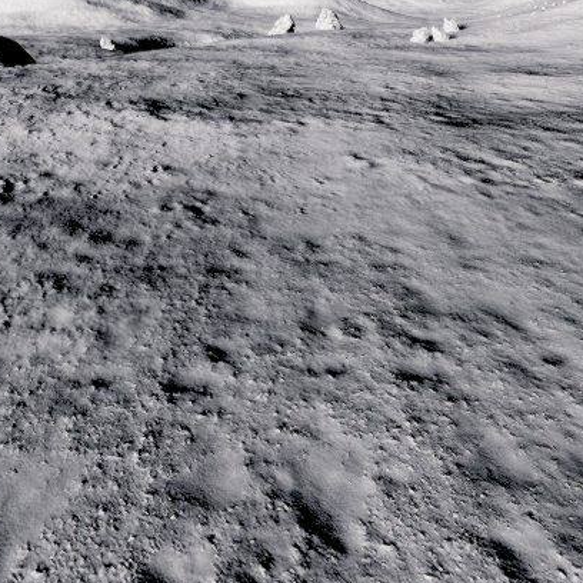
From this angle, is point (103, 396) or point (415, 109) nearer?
point (103, 396)

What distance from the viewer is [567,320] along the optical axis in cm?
919

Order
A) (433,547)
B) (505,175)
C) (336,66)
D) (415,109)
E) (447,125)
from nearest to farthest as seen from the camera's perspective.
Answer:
(433,547)
(505,175)
(447,125)
(415,109)
(336,66)

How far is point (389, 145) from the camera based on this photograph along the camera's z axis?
2166 cm

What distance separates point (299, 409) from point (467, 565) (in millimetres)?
3295

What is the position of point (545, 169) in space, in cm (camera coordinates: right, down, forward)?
(1066, -513, 1778)

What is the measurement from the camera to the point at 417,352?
8.69 meters

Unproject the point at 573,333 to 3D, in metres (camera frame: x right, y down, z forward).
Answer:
(5.82, 0.86, 8.82)

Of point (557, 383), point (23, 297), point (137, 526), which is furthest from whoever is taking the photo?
point (23, 297)

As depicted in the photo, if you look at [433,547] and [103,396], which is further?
[103,396]

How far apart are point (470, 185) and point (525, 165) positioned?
3994 mm

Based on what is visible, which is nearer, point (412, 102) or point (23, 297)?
point (23, 297)

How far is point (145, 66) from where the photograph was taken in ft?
164

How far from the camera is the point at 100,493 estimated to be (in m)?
6.74

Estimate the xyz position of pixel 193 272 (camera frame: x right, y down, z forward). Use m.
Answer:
(-2.37, -0.52, 11.83)

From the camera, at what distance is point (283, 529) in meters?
6.04

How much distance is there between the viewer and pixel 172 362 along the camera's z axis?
29.4 feet

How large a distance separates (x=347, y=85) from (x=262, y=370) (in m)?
36.5

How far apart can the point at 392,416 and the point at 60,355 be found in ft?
20.8

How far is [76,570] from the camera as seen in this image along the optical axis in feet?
19.3

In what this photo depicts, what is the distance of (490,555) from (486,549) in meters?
0.08

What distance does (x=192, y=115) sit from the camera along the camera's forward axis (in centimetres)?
2872

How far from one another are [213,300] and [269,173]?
30.3ft
